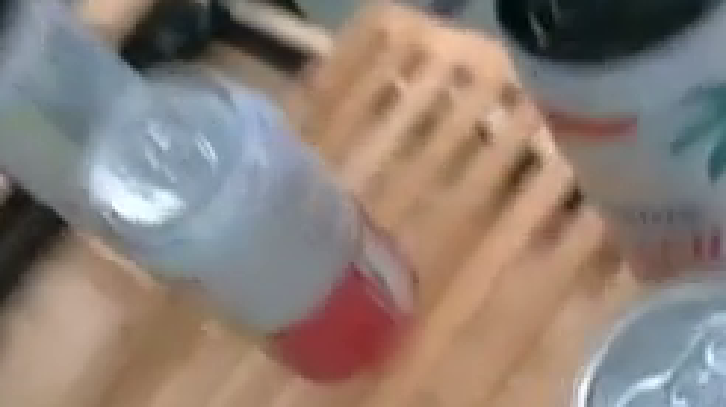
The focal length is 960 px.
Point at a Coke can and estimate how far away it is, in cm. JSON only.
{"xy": [219, 199], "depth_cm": 27.3}
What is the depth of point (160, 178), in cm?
28.1
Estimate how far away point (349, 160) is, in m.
0.417
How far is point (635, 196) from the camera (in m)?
0.227
